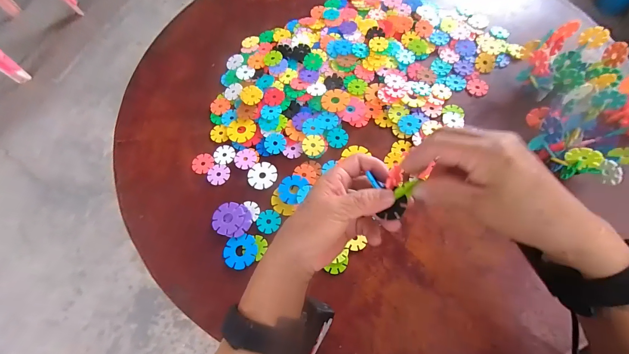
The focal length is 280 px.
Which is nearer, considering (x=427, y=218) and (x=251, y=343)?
(x=251, y=343)

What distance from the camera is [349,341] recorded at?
30.9 centimetres

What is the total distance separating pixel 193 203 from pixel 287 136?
16.2 cm

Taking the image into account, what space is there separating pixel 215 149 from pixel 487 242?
385 mm

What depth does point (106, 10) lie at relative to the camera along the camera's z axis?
138.8 cm

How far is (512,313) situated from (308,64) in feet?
1.430

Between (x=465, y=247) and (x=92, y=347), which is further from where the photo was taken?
(x=92, y=347)

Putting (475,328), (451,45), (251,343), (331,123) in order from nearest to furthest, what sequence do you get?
1. (251,343)
2. (475,328)
3. (331,123)
4. (451,45)

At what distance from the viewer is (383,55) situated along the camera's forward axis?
1.517 feet

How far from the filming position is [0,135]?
1114mm

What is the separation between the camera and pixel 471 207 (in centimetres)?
20.7

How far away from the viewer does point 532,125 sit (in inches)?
14.54

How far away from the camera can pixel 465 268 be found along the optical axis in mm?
334

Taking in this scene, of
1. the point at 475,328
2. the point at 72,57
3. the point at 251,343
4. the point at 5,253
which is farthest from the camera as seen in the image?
the point at 72,57

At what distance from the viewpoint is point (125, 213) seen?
1.266ft

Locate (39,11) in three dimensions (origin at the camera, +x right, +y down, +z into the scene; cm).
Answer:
(-125.6, -75.5, 128.3)

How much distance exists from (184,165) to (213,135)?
6.1 cm

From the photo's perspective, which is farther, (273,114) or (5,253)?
(5,253)

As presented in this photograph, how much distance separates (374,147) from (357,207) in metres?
0.194

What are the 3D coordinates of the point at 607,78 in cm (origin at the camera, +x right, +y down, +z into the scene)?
(36.1, -12.2, 34.6)

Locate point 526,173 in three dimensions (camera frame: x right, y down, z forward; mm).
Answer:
(139, -2, 184)

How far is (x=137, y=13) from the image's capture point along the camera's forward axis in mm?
1264

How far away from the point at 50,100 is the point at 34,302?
2.618ft
